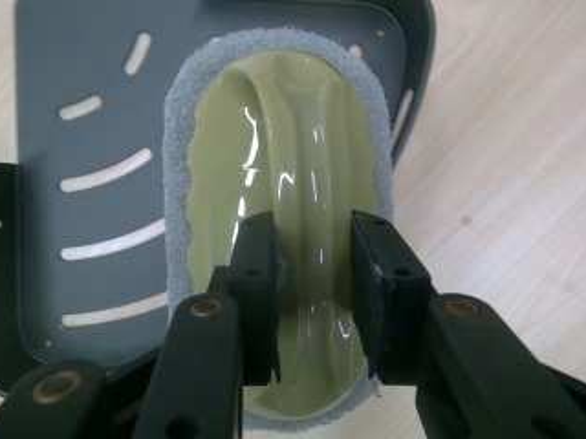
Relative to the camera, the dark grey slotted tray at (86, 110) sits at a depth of 0.220 m.
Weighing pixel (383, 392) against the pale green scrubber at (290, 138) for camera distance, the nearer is the pale green scrubber at (290, 138).
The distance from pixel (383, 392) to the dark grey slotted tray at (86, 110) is 0.251 m.
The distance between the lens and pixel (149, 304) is 0.235 m.
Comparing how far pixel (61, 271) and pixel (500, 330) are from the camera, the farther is pixel (61, 271).
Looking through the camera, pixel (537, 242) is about 0.259 m away.
